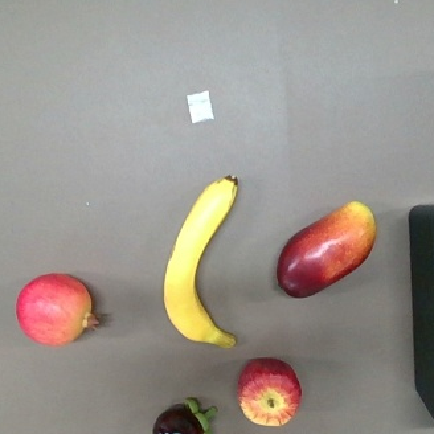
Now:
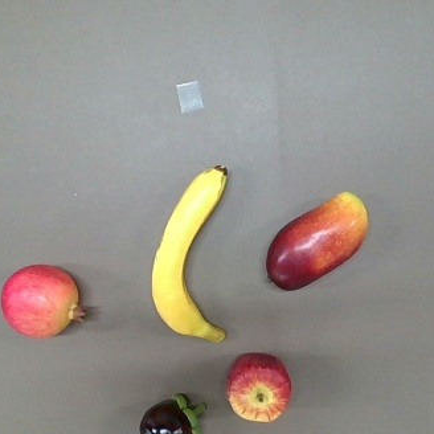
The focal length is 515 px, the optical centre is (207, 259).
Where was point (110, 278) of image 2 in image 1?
[122, 286]
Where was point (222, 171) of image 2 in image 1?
[233, 181]
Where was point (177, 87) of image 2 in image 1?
[188, 98]
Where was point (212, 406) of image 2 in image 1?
[223, 410]
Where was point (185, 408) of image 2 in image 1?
[197, 412]
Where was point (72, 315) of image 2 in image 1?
[86, 323]
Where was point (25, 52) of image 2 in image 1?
[37, 63]
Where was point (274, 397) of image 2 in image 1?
[285, 402]
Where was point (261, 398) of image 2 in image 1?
[272, 404]
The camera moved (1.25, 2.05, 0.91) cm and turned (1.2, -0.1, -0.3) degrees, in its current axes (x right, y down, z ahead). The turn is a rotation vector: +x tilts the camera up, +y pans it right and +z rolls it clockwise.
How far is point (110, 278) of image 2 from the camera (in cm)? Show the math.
Match in image 1: (122, 286)
Lens distortion: small
Corrected for the turn = (122, 286) rotated by (-1.2, 0.1, 0.3) degrees = (123, 296)
Parallax in y = 296 - 278 = 18 px
Pixels from centre = 296 - 259 = 37 px
Depth = (focal length * move down - pixels from centre * move ahead) / parallax = (515 * 2.05 - 37 * 0.91) / 18 = (1055.75 - 33.67) / 18 = 1022.08 / 18 = 56.8 cm
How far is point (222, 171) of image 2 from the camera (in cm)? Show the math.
Match in image 1: (233, 181)
Lens distortion: small
Corrected for the turn = (233, 181) rotated by (-1.2, 0.1, 0.3) degrees = (234, 192)
Parallax in y = 192 - 171 = 21 px
Pixels from centre = 192 - 259 = -67 px
Depth = (focal length * move down - pixels from centre * move ahead) / parallax = (515 * 2.05 - (-67) * 0.91) / 21 = (1055.75 - (-60.97)) / 21 = 1116.72 / 21 = 53.2 cm
